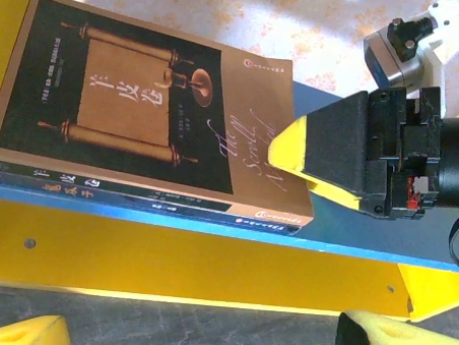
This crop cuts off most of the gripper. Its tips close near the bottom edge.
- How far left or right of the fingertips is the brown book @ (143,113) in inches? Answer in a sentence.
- My estimate is 1.6 inches to the left.
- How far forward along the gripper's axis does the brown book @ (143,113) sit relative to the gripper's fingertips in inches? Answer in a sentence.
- I'd say 7.3 inches.
